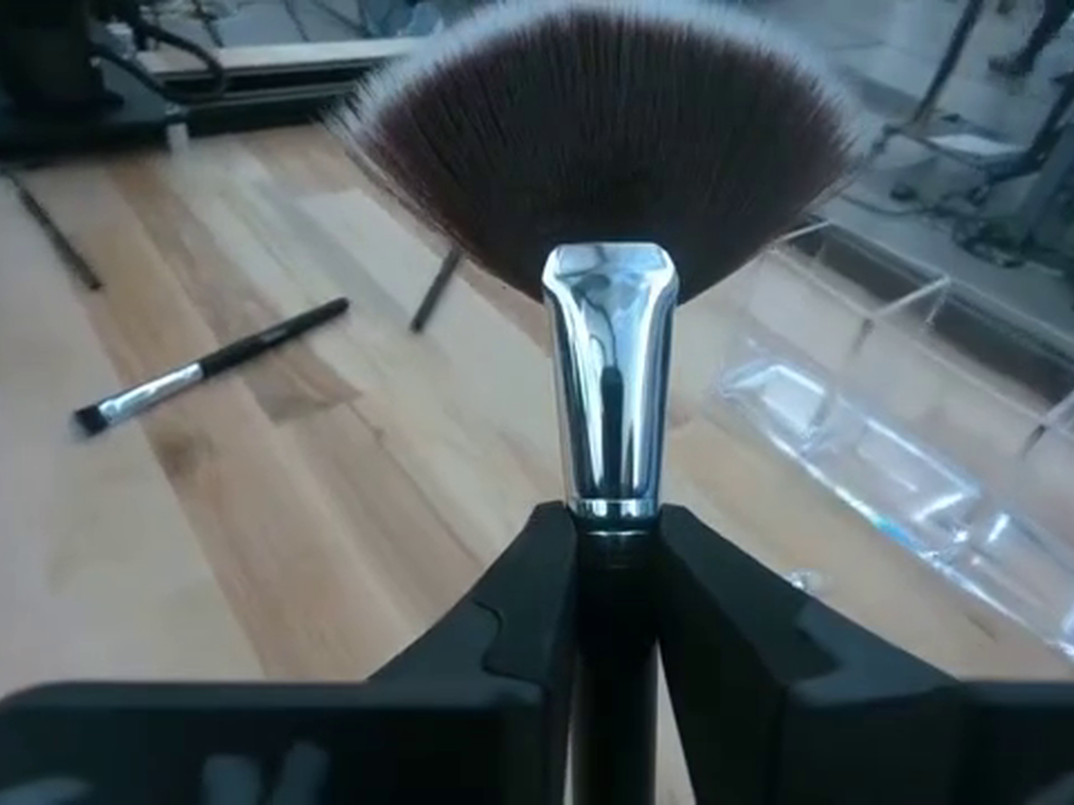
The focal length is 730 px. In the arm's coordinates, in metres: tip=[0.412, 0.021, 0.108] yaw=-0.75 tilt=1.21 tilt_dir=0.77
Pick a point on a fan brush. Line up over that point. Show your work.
Fan brush: at (607, 166)
Where the gripper would land: (614, 529)
Offset right in the image ≈ -0.010 m
Offset up in the image ≈ 0.021 m
Image right, in the arm's axes = (cos(yaw), sin(yaw)) = (cos(-0.75), sin(-0.75)) = (0.732, -0.682)
Image up, in the arm's axes = (-sin(yaw), cos(yaw)) = (0.682, 0.732)
Move = offset right * image right + offset up * image up = -0.010 * (0.732, -0.682) + 0.021 * (0.682, 0.732) = (0.007, 0.022) m
Goal = tip + move = (0.412, 0.021) + (0.007, 0.022) = (0.419, 0.043) m
Distance to move = sqrt(0.007^2 + 0.022^2) = 0.023 m
Lined up already (within 0.02 m)? 0.023 >= 0.02, so no
